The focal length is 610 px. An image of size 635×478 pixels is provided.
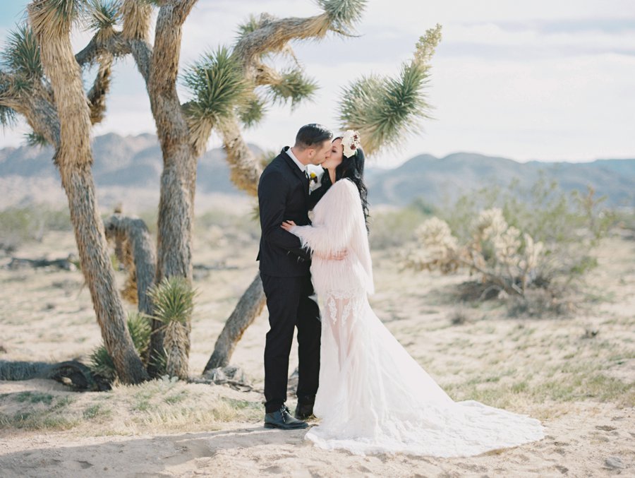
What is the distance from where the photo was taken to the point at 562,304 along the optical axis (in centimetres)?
1086

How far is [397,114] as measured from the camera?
23.5ft

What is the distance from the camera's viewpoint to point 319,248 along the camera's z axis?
14.0ft

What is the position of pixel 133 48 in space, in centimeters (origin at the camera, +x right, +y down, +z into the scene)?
(-203, -211, 673)

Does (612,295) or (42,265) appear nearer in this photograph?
(612,295)

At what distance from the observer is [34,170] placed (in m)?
63.4

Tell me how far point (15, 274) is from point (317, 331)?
1474cm

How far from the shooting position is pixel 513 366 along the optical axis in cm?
775

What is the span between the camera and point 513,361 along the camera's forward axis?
26.2 feet

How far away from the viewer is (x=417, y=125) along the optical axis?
737cm

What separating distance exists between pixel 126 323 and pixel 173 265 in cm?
79

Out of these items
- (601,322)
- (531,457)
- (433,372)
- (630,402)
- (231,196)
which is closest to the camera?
(531,457)

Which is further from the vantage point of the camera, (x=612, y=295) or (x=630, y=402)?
(x=612, y=295)

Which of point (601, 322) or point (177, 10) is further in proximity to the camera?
point (601, 322)

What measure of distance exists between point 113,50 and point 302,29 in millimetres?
2212

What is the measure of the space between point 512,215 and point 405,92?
7675 millimetres

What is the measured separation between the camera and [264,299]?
23.6 ft

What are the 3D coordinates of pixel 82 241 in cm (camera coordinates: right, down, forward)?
(-238, 3, 618)

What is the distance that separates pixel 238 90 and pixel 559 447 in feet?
15.3

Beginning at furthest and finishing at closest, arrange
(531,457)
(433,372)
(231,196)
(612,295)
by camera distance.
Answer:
(231,196)
(612,295)
(433,372)
(531,457)

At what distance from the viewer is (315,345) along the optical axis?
470 centimetres

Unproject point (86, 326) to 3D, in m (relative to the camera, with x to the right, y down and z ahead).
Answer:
(-4.19, 1.59, 11.02)

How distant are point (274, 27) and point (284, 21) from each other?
16 cm
